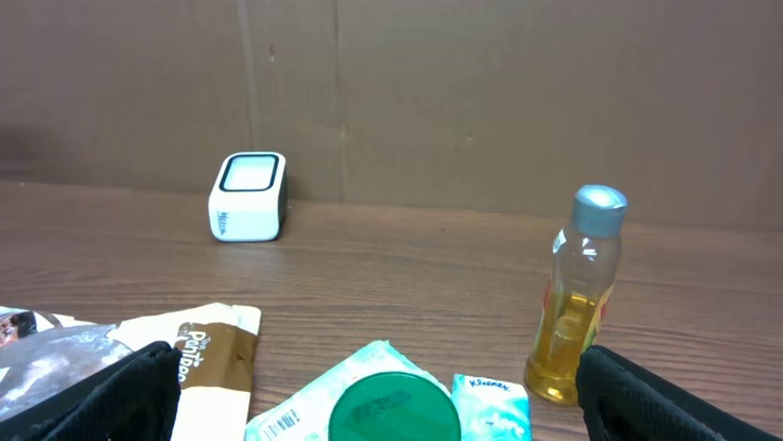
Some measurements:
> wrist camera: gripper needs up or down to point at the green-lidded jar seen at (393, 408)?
down
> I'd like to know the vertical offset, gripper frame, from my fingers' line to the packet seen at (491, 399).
down: 154 millimeters
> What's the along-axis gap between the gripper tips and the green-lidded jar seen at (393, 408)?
63 millimeters
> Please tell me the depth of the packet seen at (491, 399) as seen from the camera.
271 millimeters
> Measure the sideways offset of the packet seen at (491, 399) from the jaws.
right: 70 millimeters
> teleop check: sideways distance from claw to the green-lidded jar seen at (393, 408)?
right: 2 millimeters
